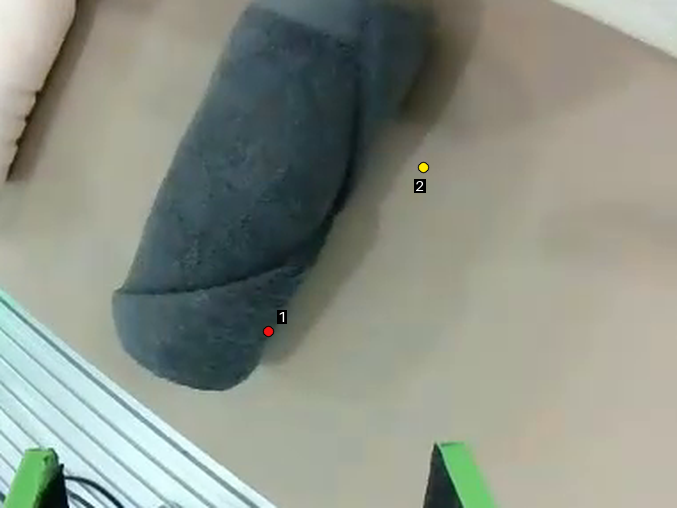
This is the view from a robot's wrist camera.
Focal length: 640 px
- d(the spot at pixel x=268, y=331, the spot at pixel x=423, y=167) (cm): 11
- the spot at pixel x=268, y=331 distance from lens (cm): 30
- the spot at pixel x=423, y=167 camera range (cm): 31
